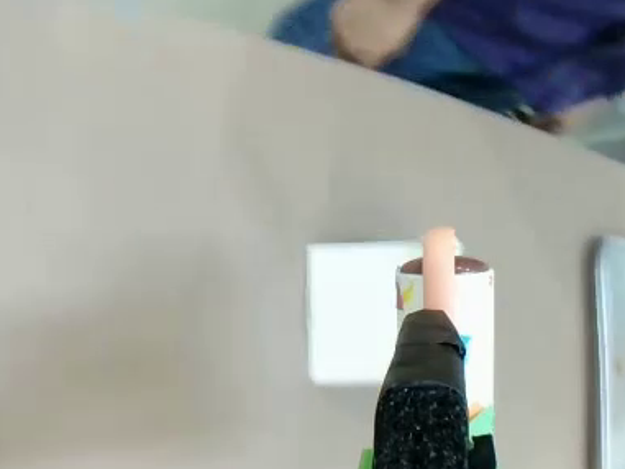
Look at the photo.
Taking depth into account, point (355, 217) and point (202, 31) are 18.8 cm apart.
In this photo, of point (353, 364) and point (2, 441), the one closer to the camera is point (2, 441).
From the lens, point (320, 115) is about 46.9 cm away.
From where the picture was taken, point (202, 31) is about 41.3 cm away.
